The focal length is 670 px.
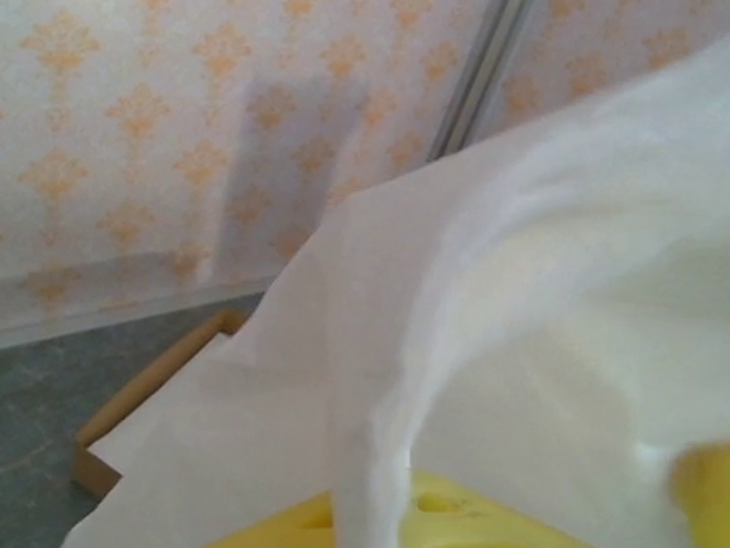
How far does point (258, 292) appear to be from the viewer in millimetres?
835

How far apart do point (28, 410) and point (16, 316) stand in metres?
0.123

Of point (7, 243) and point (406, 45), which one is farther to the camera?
point (406, 45)

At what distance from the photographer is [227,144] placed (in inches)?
27.61

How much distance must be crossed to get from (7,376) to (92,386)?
74 mm

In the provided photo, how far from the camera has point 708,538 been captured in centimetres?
10.3

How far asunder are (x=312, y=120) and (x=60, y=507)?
0.452 m

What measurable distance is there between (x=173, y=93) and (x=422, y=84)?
1.039 feet

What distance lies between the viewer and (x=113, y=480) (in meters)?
0.527

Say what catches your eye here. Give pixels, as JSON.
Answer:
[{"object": "paper", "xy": [667, 277]}]

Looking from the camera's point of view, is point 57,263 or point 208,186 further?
point 208,186

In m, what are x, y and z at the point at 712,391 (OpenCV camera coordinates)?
(0.054, 0.018, 0.103)

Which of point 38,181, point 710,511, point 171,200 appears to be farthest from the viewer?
point 171,200

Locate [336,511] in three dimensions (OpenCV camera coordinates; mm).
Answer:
(-3, 28, 79)

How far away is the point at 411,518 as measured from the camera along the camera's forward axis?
7.7 cm

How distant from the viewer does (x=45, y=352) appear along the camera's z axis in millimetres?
655

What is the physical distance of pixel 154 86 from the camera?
60.9 centimetres

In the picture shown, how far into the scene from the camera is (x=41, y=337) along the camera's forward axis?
0.676 metres
